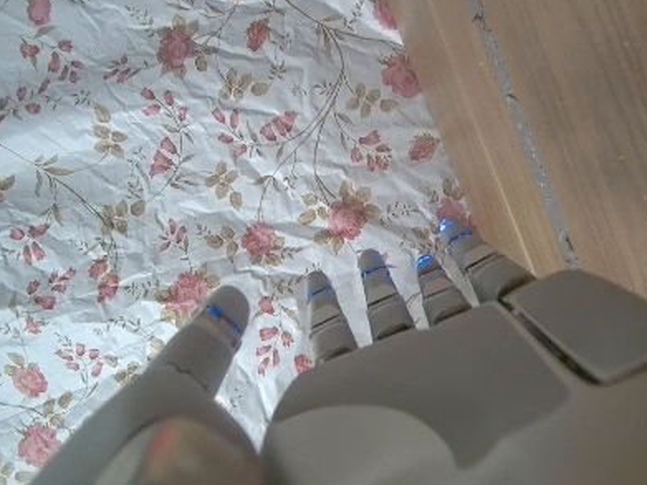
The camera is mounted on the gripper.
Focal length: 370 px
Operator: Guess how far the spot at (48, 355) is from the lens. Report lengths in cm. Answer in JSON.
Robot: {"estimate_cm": 59.4}
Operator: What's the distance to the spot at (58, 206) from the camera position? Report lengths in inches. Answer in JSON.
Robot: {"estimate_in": 23.5}
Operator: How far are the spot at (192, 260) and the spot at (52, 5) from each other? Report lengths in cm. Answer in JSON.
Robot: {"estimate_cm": 38.6}
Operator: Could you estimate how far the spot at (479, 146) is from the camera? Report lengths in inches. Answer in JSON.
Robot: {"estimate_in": 14.5}
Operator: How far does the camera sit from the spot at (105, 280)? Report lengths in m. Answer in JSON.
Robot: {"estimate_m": 0.573}
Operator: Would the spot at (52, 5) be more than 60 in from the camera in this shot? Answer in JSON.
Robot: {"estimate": false}
